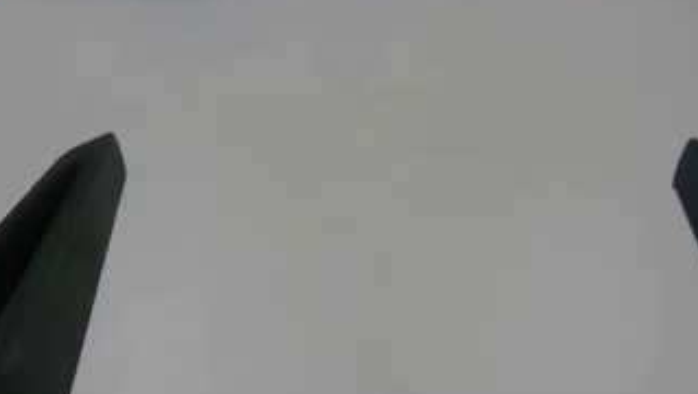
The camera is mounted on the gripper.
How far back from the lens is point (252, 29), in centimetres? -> Around 42.3 centimetres.
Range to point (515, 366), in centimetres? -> It's 26.1 centimetres away.
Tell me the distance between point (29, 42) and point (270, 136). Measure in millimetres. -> About 173 millimetres, straight-line.
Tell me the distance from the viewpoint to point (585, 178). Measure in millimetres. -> 331 millimetres, roughly.
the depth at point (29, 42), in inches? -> I'd estimate 16.3 inches.
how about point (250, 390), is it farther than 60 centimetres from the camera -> Nope.
